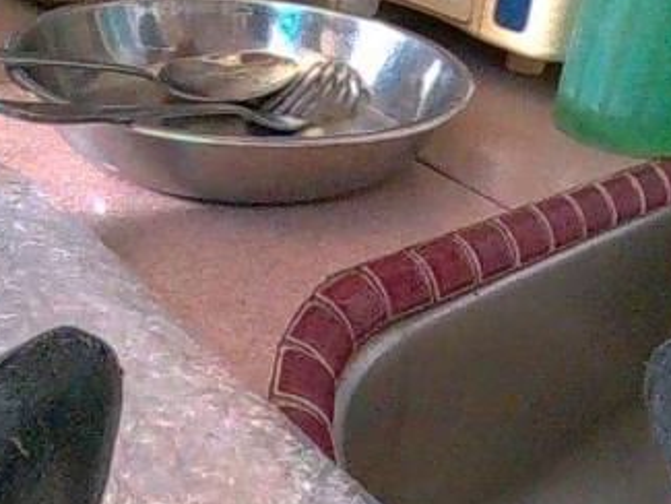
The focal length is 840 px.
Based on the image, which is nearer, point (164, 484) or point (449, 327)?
point (164, 484)

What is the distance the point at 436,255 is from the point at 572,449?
0.149 metres

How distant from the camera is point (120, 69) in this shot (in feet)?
1.075

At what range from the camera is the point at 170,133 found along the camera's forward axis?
0.775 feet

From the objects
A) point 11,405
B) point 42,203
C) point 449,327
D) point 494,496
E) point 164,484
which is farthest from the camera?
point 494,496

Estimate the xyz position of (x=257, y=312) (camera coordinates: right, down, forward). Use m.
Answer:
(-0.020, 0.016, 0.215)

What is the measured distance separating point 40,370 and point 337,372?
135 millimetres

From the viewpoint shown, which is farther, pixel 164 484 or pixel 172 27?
pixel 172 27

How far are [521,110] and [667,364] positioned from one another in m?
0.283

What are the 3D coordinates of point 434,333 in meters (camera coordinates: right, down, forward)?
(0.030, 0.025, 0.250)

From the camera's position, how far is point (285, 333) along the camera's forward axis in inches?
8.23

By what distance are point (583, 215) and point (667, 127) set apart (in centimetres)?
6.5

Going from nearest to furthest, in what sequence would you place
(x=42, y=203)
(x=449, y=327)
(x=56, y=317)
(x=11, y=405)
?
(x=11, y=405)
(x=56, y=317)
(x=42, y=203)
(x=449, y=327)

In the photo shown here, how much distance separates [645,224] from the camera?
0.322 meters

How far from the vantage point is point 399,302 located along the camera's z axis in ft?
0.786

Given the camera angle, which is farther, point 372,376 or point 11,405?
point 372,376

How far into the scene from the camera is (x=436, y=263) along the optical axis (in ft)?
0.831

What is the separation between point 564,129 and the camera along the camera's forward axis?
34.9 cm

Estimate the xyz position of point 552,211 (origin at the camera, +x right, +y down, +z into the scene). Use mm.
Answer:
(76, -14, 291)

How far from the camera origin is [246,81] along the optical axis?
1.126ft

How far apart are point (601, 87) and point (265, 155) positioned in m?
0.160

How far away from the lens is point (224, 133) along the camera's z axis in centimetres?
31.7

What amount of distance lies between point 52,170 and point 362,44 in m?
0.137
